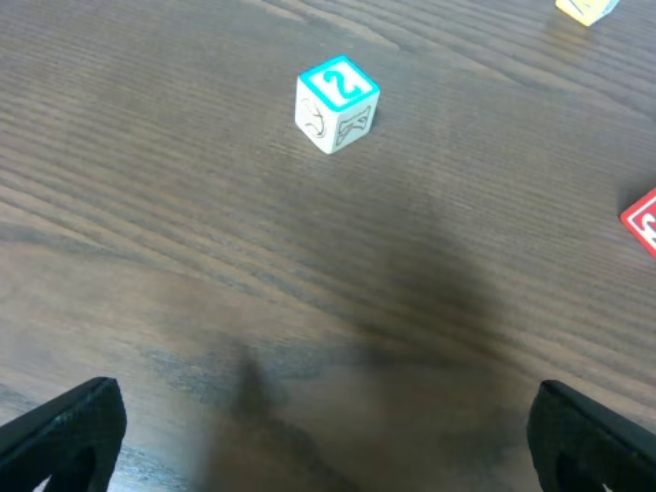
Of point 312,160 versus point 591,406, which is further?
point 312,160

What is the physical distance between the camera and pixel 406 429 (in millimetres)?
170

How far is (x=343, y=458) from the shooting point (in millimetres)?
163

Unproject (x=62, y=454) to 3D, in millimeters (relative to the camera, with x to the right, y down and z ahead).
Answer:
(-46, 36, 75)

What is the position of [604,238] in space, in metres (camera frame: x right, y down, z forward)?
(0.139, -0.004, 0.223)

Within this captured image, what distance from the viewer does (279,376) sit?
0.17 meters

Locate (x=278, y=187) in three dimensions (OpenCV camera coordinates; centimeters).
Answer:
(-2.4, -2.8, 21.5)

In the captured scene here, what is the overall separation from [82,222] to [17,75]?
0.335 feet

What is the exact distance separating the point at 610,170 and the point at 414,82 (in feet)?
0.39

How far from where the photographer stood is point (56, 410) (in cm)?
7.5

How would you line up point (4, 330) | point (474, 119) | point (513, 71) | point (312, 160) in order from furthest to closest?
point (513, 71) > point (474, 119) > point (312, 160) > point (4, 330)

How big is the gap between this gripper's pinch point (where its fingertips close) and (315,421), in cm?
8.0

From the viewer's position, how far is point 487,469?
0.17m

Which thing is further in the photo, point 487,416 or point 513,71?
point 513,71

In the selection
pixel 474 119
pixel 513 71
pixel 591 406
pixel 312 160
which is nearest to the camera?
pixel 591 406

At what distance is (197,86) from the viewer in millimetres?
240

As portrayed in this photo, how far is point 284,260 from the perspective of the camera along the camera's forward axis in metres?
0.20

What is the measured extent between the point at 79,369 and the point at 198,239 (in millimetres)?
69

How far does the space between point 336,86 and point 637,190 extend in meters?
0.17

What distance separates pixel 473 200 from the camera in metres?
0.22

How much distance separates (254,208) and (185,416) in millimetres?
94

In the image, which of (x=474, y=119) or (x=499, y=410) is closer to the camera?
(x=499, y=410)

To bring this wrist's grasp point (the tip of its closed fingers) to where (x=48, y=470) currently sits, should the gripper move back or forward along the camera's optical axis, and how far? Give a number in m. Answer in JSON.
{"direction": "back", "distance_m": 0.024}

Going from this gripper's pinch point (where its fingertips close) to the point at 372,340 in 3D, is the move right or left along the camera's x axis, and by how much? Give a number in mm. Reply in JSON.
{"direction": "right", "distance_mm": 20}

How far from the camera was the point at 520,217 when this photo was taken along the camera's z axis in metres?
0.22

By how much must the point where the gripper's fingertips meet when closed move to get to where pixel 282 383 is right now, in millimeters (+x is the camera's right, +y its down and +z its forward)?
(-16, 20, 78)

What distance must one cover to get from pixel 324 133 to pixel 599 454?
17.6 centimetres
